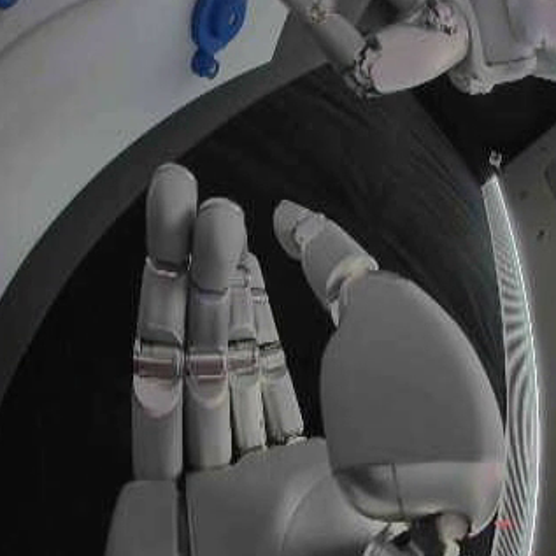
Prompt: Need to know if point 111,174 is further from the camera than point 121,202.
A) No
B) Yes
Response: A

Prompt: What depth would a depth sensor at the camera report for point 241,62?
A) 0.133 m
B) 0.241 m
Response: B

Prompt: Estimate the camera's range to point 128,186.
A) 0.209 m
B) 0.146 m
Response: A

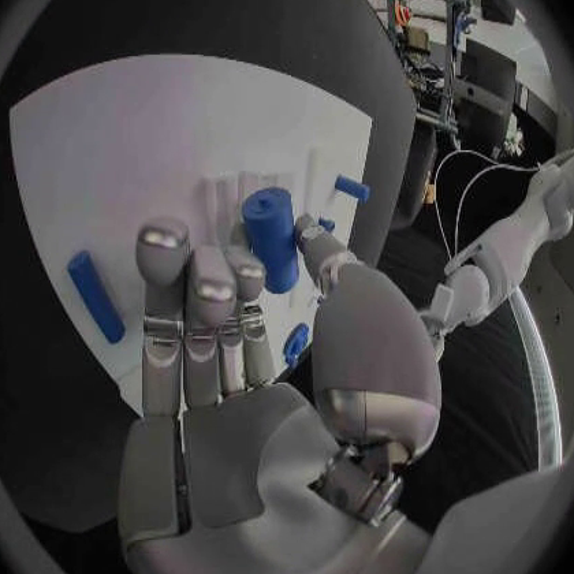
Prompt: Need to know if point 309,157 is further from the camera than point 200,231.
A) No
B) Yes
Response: B

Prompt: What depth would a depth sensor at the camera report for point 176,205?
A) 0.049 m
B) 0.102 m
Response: B

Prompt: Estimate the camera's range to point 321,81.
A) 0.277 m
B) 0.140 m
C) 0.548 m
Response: B

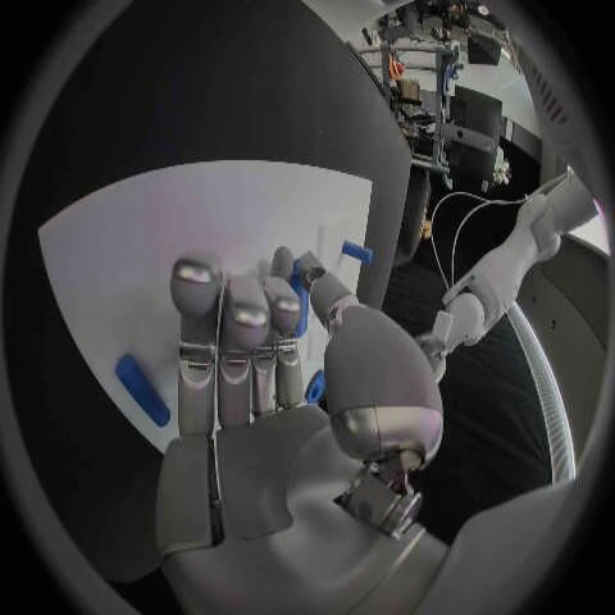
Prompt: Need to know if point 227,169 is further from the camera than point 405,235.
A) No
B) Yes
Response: A

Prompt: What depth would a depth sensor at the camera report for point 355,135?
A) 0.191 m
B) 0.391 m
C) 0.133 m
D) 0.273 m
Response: A

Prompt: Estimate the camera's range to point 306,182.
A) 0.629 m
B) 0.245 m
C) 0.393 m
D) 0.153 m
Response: D

